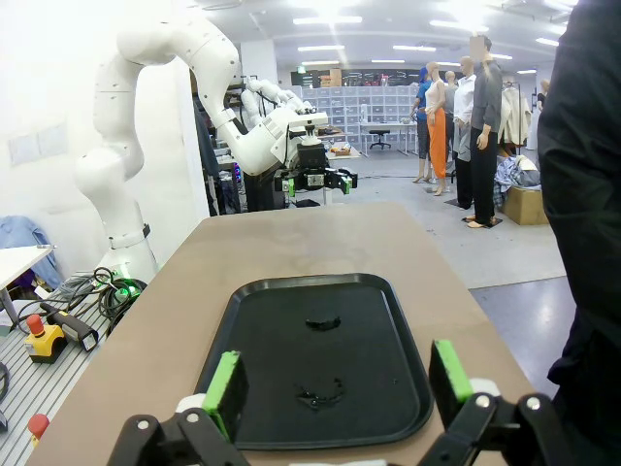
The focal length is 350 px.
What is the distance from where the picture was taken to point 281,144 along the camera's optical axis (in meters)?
0.683

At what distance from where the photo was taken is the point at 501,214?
345.4 centimetres

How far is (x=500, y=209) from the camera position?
3.502m

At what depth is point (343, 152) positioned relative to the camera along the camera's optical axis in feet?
9.188

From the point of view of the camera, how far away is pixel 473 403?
3.46 inches

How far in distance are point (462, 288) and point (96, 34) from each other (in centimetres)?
212.0

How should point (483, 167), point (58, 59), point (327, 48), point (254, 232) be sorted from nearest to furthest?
point (254, 232) → point (58, 59) → point (483, 167) → point (327, 48)

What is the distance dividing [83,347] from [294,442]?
0.560 meters

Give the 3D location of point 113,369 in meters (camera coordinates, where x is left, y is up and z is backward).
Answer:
(0.284, -0.180, -0.419)

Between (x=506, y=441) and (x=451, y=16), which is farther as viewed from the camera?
(x=451, y=16)

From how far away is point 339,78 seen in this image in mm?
5485

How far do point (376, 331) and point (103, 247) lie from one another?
80.07 inches

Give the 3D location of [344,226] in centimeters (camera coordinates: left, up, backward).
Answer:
(-8.3, 4.2, -84.7)

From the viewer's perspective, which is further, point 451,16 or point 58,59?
point 451,16

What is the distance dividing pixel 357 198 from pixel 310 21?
2717mm

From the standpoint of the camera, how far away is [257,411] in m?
0.351

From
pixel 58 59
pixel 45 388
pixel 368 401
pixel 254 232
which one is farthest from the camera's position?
pixel 58 59

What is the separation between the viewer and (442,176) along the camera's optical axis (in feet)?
13.403

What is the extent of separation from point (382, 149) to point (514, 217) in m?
3.213

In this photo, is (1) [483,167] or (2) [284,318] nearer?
(2) [284,318]

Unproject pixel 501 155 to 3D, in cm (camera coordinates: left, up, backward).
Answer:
(-238.3, 110.2, -380.2)

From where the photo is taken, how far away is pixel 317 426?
32.7 cm

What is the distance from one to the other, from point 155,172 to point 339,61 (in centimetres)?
477.8
